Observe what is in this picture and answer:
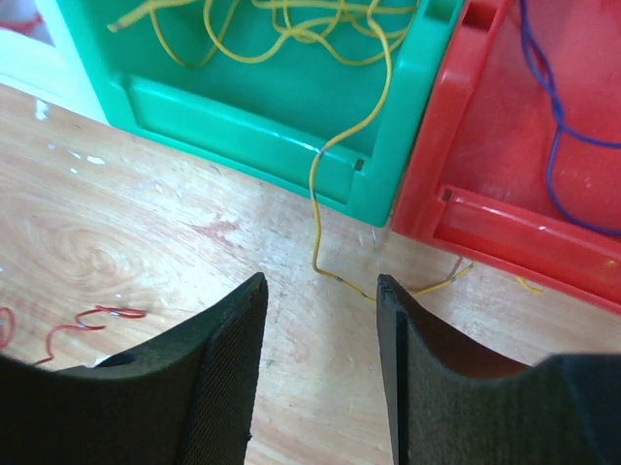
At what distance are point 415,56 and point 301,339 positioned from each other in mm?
131

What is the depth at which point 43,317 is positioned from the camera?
0.727 ft

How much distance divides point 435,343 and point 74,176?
0.204 m

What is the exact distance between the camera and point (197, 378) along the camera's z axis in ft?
0.257

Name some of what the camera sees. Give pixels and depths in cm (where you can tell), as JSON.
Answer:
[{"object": "stray yellow strand", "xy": [317, 233]}, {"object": "red bin", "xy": [513, 232], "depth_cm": 12.9}]

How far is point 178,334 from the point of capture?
93 millimetres

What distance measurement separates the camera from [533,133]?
0.163 meters

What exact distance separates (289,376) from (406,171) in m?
0.112

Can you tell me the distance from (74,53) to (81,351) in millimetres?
142

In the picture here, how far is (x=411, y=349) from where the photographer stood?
0.083 m

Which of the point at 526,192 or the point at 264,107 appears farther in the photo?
the point at 264,107

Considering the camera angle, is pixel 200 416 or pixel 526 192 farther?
pixel 526 192

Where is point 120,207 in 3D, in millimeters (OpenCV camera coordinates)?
(-93, -12, 211)

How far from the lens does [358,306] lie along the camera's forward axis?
18.3 cm

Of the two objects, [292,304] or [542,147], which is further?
[292,304]

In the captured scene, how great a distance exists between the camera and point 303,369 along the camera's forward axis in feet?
0.620

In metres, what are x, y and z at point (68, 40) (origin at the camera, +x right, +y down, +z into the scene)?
(-0.081, -0.065, 0.145)

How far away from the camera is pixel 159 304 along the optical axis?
0.676 ft
